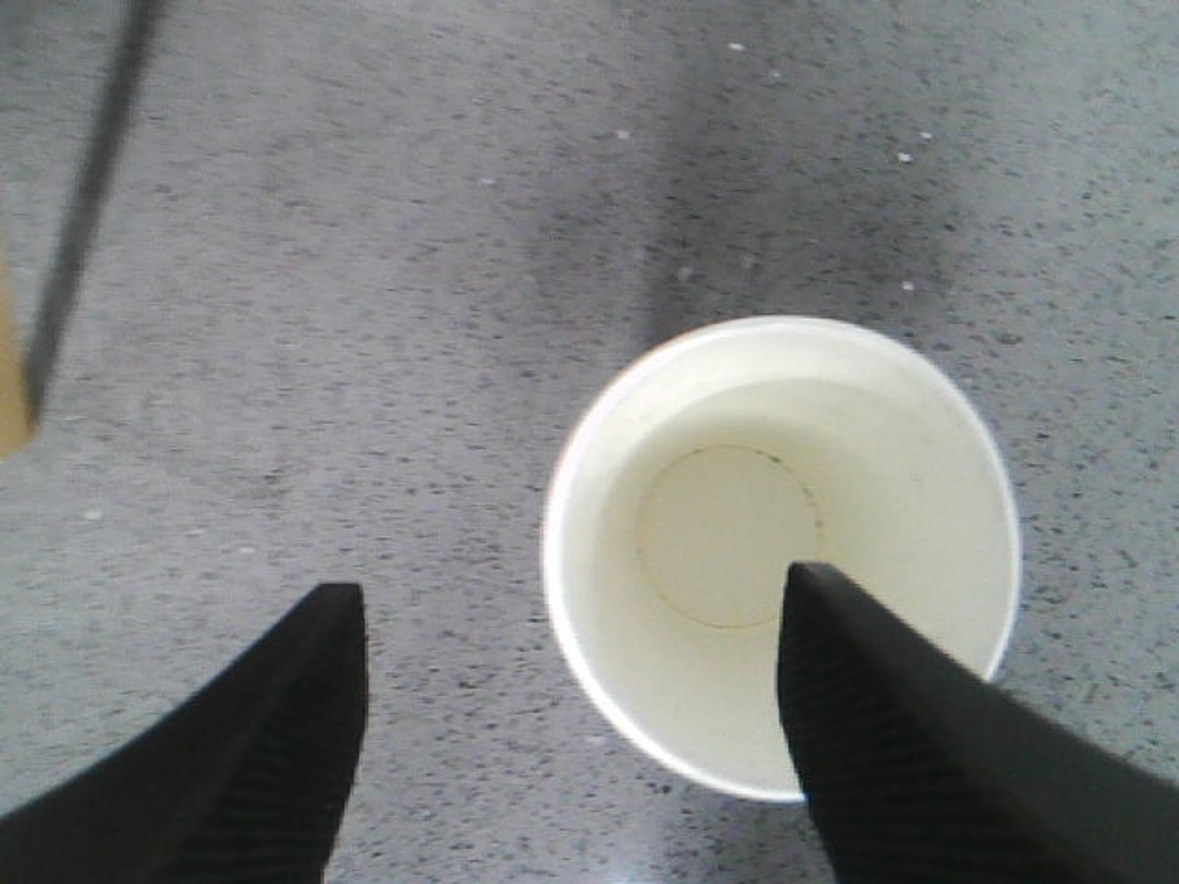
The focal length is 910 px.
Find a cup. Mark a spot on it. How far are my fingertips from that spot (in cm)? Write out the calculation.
Where the fingertips would meet: pixel (572, 628), depth ≈ 12.0 cm
Cup: pixel (763, 442), depth ≈ 27.5 cm
Ahead = object depth − fingertip depth = 27.5 − 12.0 = 15.5 cm
Right of the fingertips ≈ 5.8 cm
Down from the fingertips ≈ -1.7 cm
Total distance = √(ahead² + right² + down²) = √(15.5² + 5.8² + (-1.7)²) = 16.6 cm
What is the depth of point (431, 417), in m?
0.310
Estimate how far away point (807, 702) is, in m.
0.110
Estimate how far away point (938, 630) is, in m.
0.185
